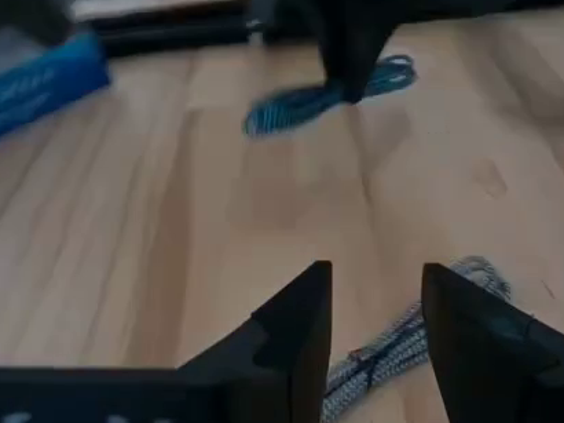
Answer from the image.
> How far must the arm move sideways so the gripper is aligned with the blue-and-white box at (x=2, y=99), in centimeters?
29.2 cm to the left.
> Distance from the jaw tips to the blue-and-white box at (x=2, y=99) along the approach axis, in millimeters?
Approx. 275 mm.
